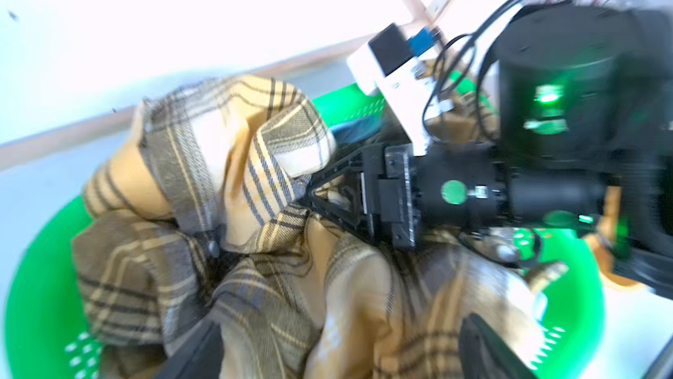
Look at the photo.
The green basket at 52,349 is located 6.5 in from the end effector's fingertips.
